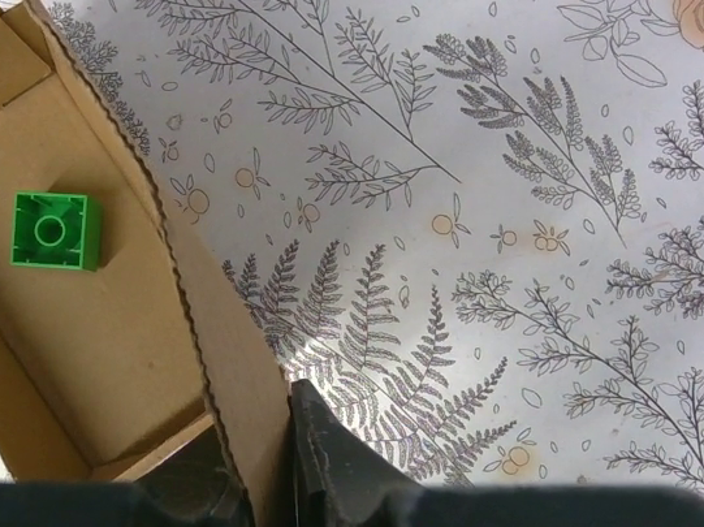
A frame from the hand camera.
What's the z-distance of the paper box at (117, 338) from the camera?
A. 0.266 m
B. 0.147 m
A. 0.266 m
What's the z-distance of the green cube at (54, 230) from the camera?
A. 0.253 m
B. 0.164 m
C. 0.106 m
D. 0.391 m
A. 0.253 m
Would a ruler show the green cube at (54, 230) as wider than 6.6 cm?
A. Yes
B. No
B. No
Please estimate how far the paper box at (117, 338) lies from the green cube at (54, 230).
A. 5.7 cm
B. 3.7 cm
A. 5.7 cm
